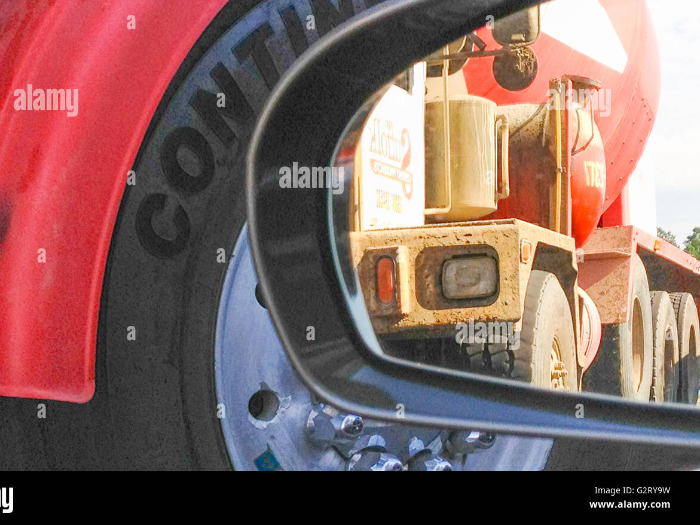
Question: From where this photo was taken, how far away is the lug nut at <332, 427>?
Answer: Maybe 146.4 centimetres.

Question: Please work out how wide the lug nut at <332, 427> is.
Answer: I'd say 3.5 centimetres.

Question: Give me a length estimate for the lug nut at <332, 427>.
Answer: It comes to about 5.5 centimetres.

